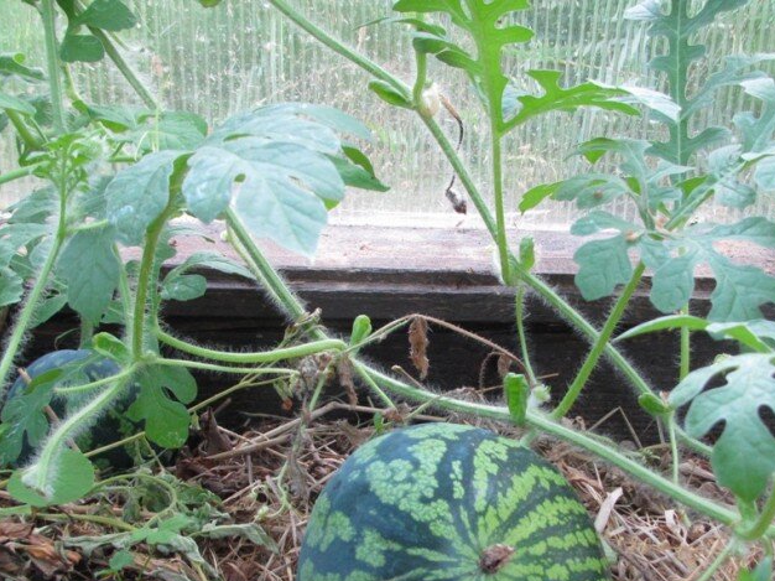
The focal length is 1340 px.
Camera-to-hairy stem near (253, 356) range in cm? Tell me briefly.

Roughly 98.0 centimeters from the viewpoint.

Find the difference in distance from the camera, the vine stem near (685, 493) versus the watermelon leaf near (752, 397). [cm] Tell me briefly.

23.2 centimeters farther.

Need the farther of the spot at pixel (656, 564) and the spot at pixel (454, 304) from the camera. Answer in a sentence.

My answer is the spot at pixel (454, 304).

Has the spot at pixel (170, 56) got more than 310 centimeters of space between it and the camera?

No.

